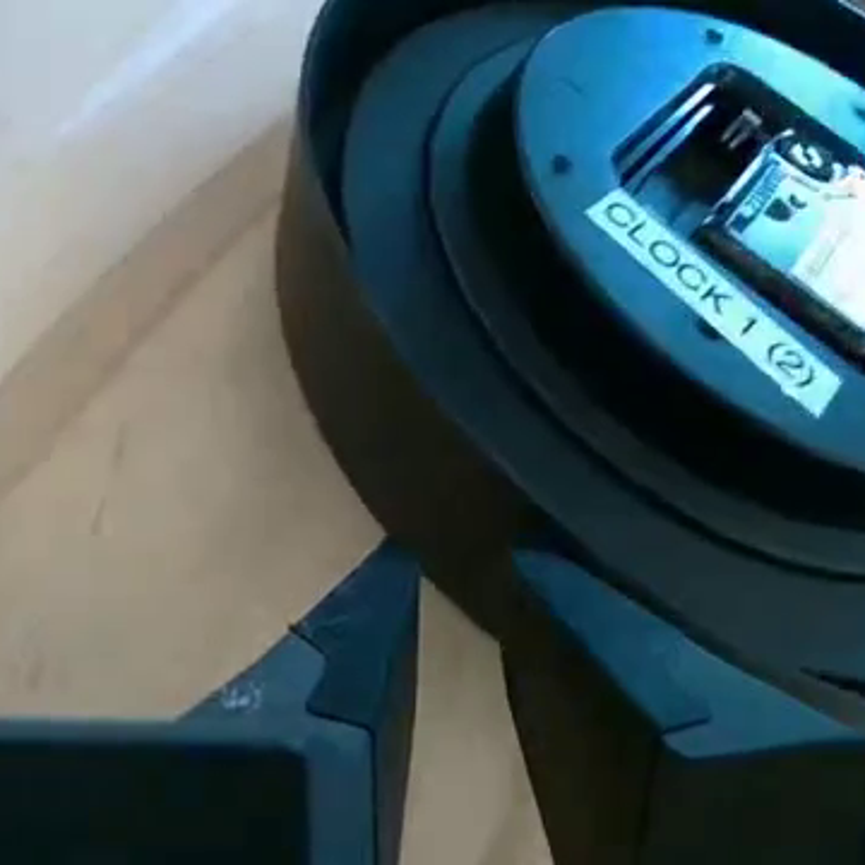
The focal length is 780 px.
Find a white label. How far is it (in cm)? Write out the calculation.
Pixel: (681, 267)
Edge pixels: (602, 200), (829, 400)
Size in pixels = sqrt((829 - 602)^2 + (400 - 200)^2) = 303 px
True size: about 5.4 cm
Distance from the camera = focal length * true size / size in pixels = 780 * 5.4 / 303 = 13.9 cm
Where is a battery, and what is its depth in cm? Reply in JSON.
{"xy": [815, 229], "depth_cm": 15.4}
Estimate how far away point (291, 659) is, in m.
0.069
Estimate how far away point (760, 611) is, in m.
0.126
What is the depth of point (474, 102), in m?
0.170
